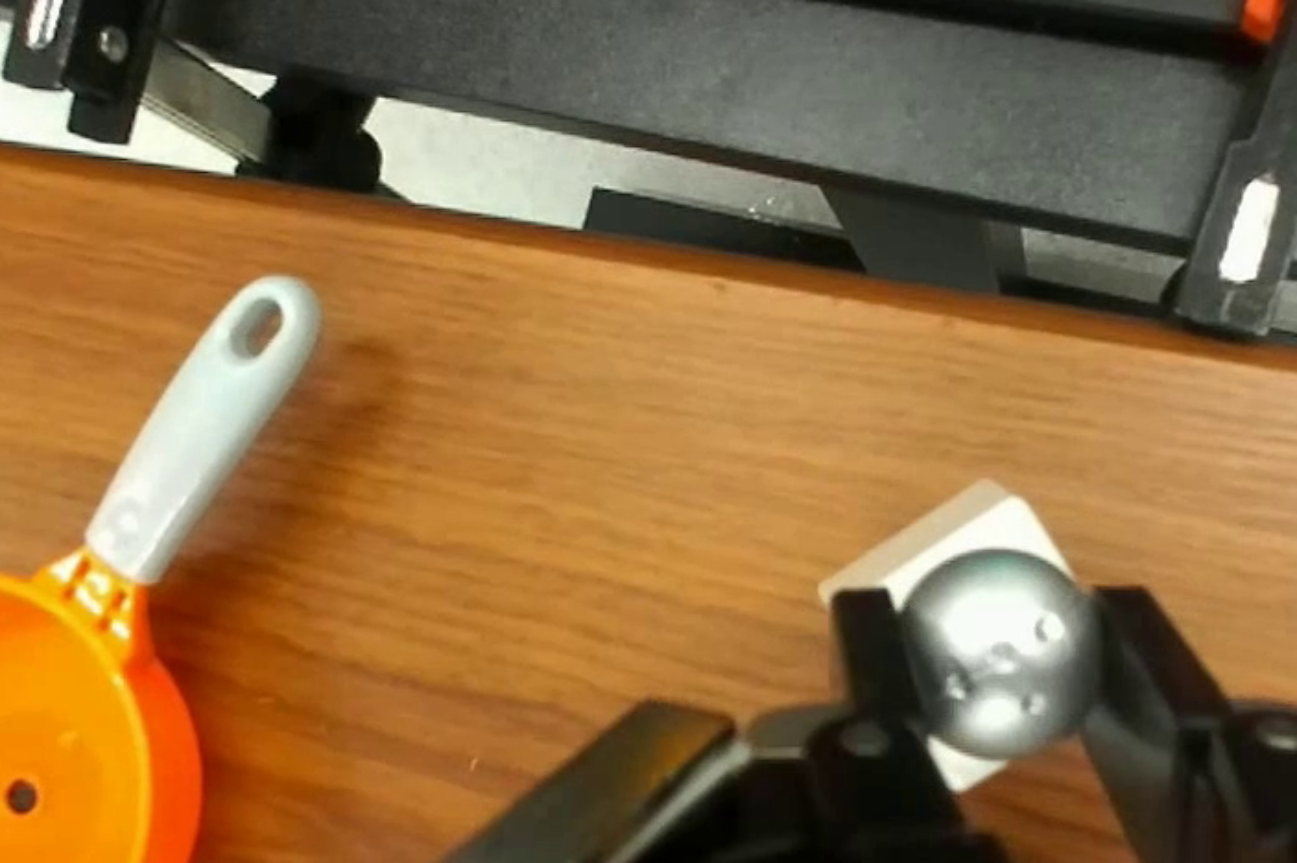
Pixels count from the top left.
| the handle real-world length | 6.5 cm |
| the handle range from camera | 25.2 cm |
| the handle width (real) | 1.8 cm |
